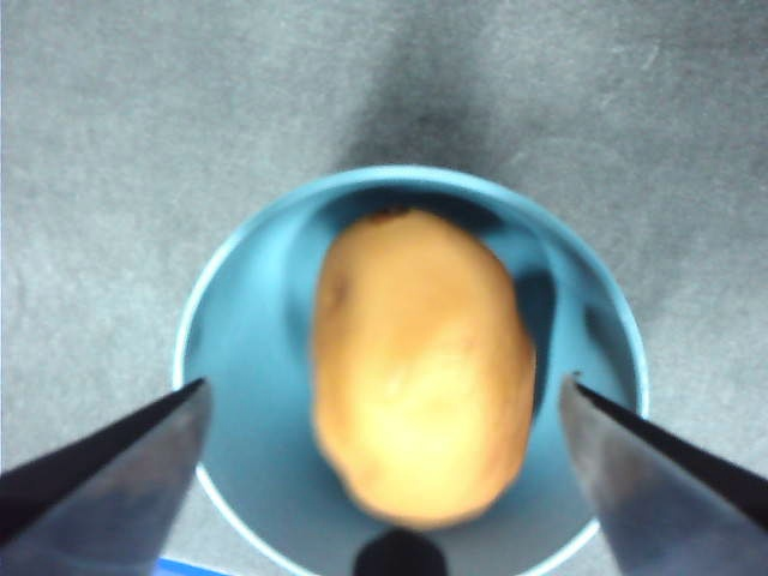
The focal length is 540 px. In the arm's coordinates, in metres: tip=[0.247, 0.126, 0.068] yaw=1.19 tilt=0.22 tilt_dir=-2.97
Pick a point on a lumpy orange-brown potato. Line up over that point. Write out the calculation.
Lumpy orange-brown potato: at (425, 354)
Spot straight below the gripper: (393, 390)
Offset right in the image ≈ 0.008 m
Offset up in the image ≈ 0.011 m
Image right, in the arm's axes = (cos(yaw), sin(yaw)) = (cos(1.19), sin(1.19)) = (0.372, 0.928)
Image up, in the arm's axes = (-sin(yaw), cos(yaw)) = (-0.928, 0.372)
Move = offset right · image right + offset up · image up = 0.008 · (0.372, 0.928) + 0.011 · (-0.928, 0.372) = (-0.007, 0.012) m
Goal = tip + move = (0.247, 0.126) + (-0.007, 0.012) = (0.240, 0.138) m
Distance to move = √((-0.007)² + 0.012²) = 0.014 m
Already lined up (within 0.02 m)? 0.014 < 0.02, so yes
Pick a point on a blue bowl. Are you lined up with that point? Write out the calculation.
Blue bowl: at (244, 333)
Spot straight below the gripper: (393, 390)
Offset right in the image ≈ -0.048 m
Offset up in the image ≈ 0.007 m
Image right, in the arm's axes = (cos(yaw), sin(yaw)) = (cos(1.19), sin(1.19)) = (0.372, 0.928)
Image up, in the arm's axes = (-sin(yaw), cos(yaw)) = (-0.928, 0.372)
Move = offset right · image right + offset up · image up = -0.048 · (0.372, 0.928) + 0.007 · (-0.928, 0.372) = (-0.024, -0.042) m
Goal = tip + move = (0.247, 0.126) + (-0.024, -0.042) = (0.223, 0.084) m
Distance to move = √((-0.024)² + (-0.042)²) = 0.048 m
Lined up (within 0.02 m)? 0.048 ≥ 0.02, so no
